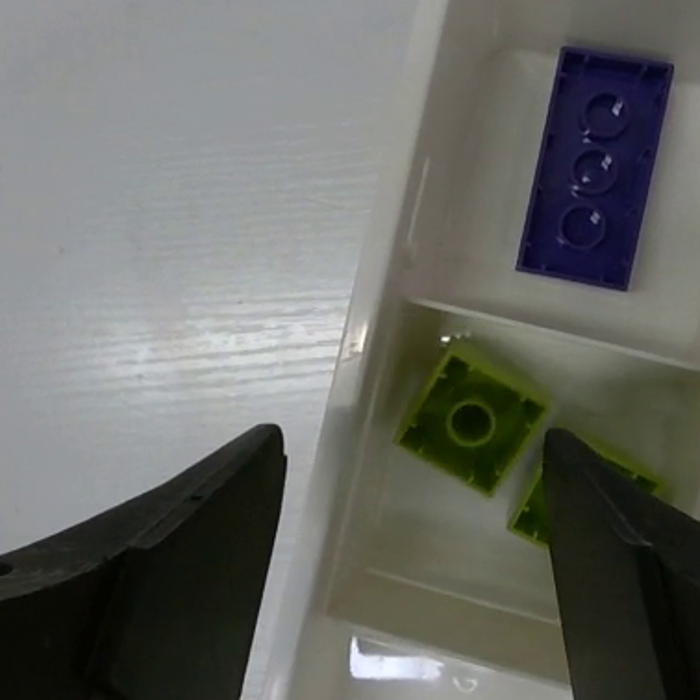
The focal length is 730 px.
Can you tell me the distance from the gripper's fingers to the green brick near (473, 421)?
2.1 in

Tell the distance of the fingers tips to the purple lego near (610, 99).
4.6 in

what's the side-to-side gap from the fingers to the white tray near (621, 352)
right 2.3 in

